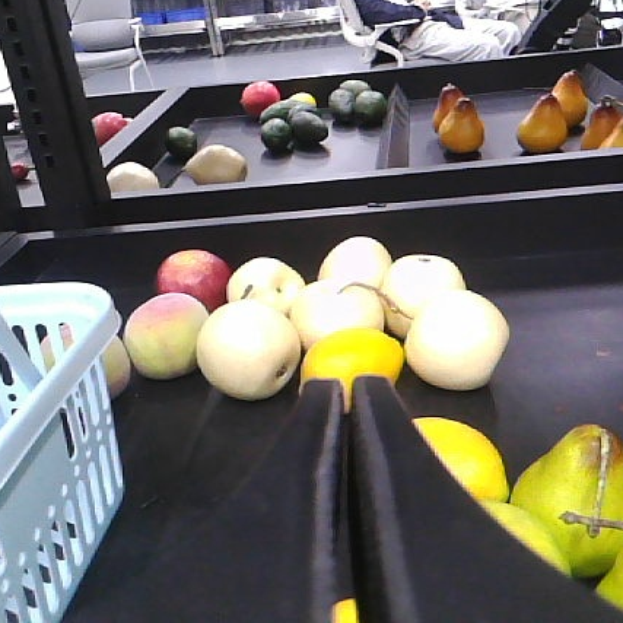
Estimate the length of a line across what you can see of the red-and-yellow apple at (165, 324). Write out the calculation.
True size ~ 7.8 cm
Opposite edges: (153, 377), (173, 292)
Size in the image = sqrt((173 - 153)**2 + (377 - 292)**2) = 87 px
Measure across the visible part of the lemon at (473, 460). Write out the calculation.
True size ~ 6.3 cm
Opposite edges: (438, 418), (505, 498)
Size in the image = sqrt((505 - 438)**2 + (498 - 418)**2) = 104 px
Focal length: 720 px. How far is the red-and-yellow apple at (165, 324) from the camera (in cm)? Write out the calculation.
Distance = focal length * true size / size in the image = 720 * 7.8 / 87 = 64.6 cm
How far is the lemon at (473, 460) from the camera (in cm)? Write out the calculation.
Distance = focal length * true size / size in the image = 720 * 6.3 / 104 = 43.6 cm
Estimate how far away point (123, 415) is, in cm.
60.9
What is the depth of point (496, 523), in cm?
7.8
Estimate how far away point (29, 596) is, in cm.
39.0
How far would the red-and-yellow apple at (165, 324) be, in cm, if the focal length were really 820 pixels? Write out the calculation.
Distance = focal length * true size / size in the image = 820 * 7.8 / 87 = 73.5 cm
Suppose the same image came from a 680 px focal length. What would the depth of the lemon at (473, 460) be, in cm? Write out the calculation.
Distance = focal length * true size / size in the image = 680 * 6.3 / 104 = 41.2 cm
